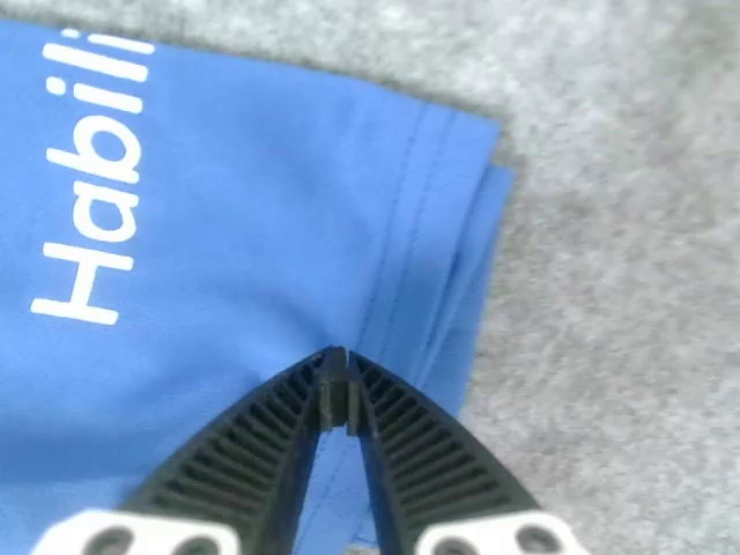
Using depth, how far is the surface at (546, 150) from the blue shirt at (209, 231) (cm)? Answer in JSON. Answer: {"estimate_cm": 8.6}
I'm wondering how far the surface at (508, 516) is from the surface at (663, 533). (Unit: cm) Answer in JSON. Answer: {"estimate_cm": 13.1}
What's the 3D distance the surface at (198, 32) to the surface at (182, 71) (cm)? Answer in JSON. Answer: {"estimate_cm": 1.0}
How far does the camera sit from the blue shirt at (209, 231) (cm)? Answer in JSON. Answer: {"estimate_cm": 12.3}
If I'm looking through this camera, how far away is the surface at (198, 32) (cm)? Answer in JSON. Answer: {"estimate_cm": 11.7}
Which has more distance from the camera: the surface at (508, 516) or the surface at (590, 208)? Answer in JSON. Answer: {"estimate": "surface at (590, 208)"}
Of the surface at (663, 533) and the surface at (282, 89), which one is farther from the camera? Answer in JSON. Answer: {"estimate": "surface at (663, 533)"}
